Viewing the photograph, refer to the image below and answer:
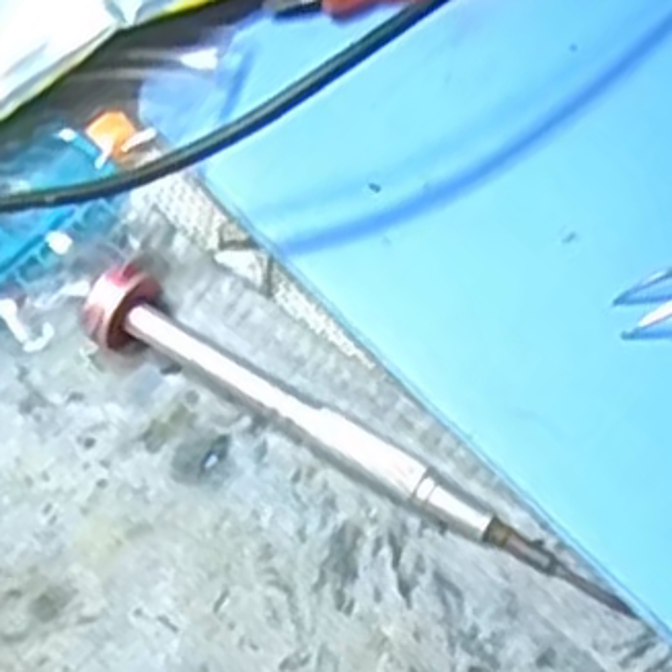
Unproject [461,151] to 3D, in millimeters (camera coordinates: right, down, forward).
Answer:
(28, -41, 289)

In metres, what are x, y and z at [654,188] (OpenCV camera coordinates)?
(0.071, -0.033, 0.285)

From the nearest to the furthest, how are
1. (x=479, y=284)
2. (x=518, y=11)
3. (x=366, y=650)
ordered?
1. (x=366, y=650)
2. (x=479, y=284)
3. (x=518, y=11)

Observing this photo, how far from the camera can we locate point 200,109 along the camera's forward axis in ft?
0.967

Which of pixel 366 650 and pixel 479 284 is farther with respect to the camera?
pixel 479 284

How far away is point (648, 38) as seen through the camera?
0.987 feet

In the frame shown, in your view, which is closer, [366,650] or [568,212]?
[366,650]

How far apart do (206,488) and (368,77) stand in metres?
0.100

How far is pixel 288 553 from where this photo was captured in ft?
0.840

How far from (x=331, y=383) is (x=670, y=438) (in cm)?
6.9

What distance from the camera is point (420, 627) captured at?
0.810 ft

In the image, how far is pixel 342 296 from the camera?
27.5 cm

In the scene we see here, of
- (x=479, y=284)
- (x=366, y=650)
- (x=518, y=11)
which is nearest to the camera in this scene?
(x=366, y=650)

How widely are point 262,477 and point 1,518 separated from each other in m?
0.052

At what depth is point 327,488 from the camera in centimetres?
26.0

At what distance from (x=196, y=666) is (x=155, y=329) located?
0.222 ft

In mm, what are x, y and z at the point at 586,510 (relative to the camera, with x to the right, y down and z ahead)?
(48, 34, 247)

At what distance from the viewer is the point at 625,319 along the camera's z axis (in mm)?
268

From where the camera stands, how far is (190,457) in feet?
0.874

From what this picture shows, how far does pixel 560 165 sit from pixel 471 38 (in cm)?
3.9

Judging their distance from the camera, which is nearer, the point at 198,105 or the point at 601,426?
the point at 601,426

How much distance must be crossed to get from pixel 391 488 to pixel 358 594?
0.85 inches

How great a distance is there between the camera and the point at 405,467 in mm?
253
